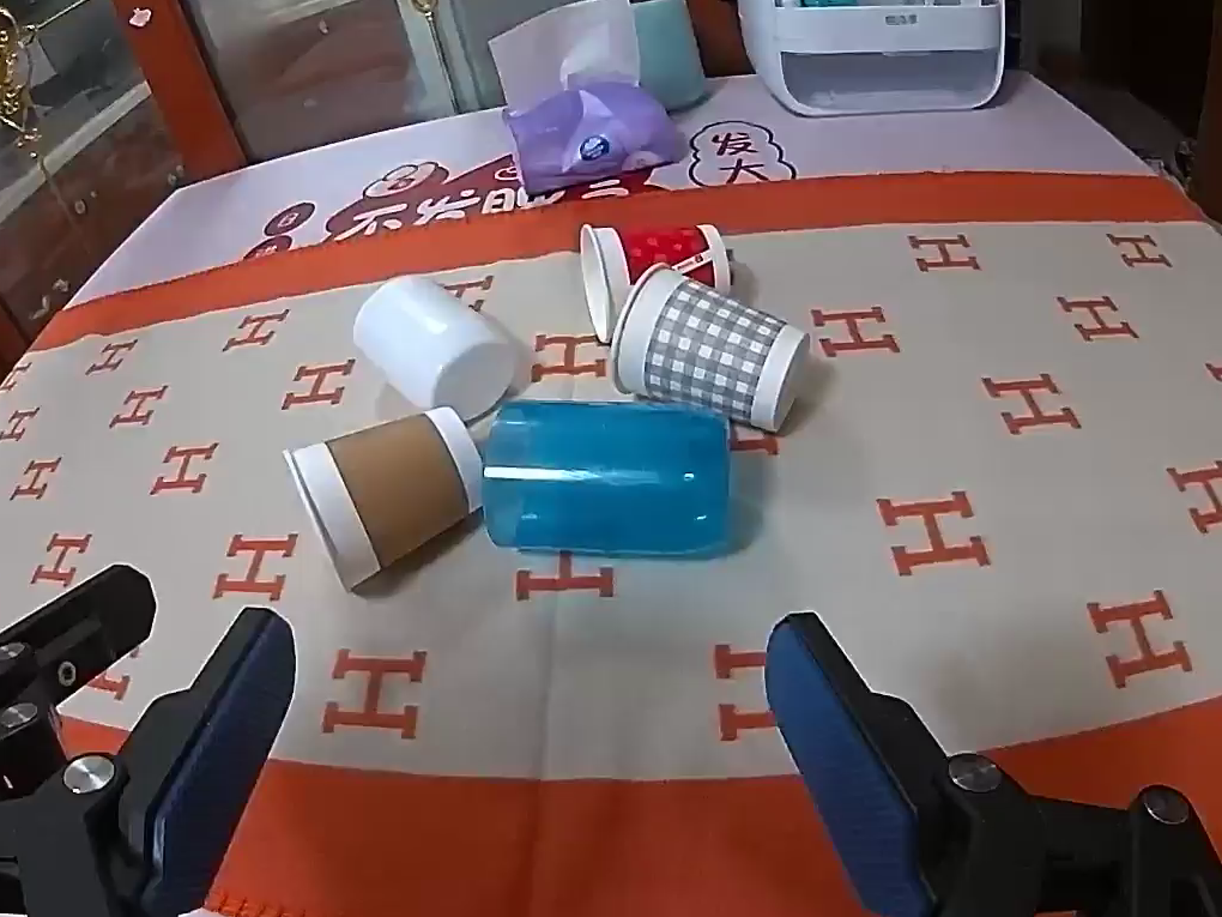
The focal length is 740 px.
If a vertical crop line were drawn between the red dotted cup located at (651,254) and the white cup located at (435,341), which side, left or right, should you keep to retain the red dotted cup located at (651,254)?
right
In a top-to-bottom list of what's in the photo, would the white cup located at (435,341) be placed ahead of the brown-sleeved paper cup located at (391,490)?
yes
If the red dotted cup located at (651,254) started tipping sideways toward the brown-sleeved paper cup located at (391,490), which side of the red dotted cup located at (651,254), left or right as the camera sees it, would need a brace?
left
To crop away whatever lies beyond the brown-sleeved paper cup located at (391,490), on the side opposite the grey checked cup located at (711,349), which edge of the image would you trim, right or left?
left
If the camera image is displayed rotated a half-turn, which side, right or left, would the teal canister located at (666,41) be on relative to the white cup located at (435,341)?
left
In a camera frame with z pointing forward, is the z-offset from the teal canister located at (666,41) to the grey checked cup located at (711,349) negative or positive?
negative
